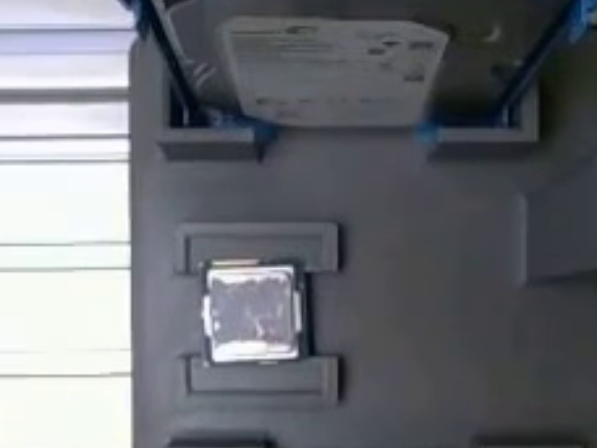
**Teleop here, how wide is the processor chip at [252, 299] so I can set the jaws? No need to be exact. Tell me briefly.**
About 0.03 m across.

**Is the processor chip at [252, 299] nearer the camera than the hard drive at [346, 11], or is it the reverse? Answer in a sentence.**
The hard drive sits closer.

